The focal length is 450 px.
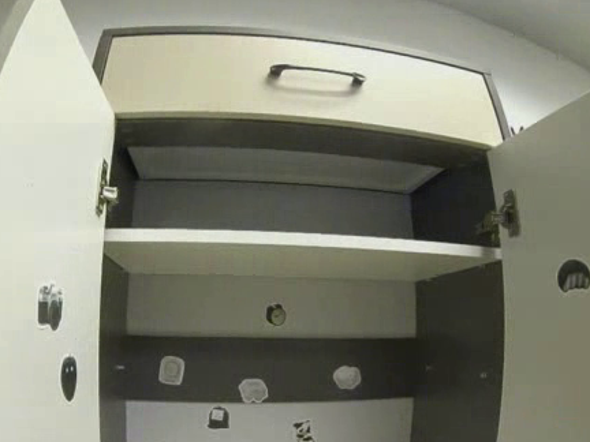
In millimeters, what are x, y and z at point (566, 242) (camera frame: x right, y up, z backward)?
(249, -6, -352)

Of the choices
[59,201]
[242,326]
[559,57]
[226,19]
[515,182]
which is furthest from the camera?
[559,57]

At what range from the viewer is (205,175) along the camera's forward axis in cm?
71.0

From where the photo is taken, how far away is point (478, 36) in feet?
4.22

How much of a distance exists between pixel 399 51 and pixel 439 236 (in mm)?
324

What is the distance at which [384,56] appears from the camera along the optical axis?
0.55 m

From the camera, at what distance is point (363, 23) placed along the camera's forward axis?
1135mm

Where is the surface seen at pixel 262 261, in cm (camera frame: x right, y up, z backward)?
(-4.2, -5.9, -57.8)

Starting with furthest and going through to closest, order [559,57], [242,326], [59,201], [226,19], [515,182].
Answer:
[559,57] → [226,19] → [242,326] → [515,182] → [59,201]

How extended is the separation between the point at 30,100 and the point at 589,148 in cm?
42.7

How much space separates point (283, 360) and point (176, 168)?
39.1 cm

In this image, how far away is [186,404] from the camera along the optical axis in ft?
2.11

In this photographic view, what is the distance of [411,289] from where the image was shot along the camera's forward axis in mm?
756

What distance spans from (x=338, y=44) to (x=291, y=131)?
0.16 m

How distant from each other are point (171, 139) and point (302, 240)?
228 millimetres

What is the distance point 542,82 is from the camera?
1315 mm

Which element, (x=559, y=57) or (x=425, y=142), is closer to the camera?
(x=425, y=142)

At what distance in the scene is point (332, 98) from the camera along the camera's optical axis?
51.2 cm

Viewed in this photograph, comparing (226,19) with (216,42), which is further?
(226,19)

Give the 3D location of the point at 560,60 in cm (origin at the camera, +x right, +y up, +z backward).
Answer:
(108.1, 81.6, -143.6)

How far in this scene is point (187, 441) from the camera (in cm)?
63.0

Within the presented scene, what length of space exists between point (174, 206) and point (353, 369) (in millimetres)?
431

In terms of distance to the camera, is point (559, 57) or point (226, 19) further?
point (559, 57)
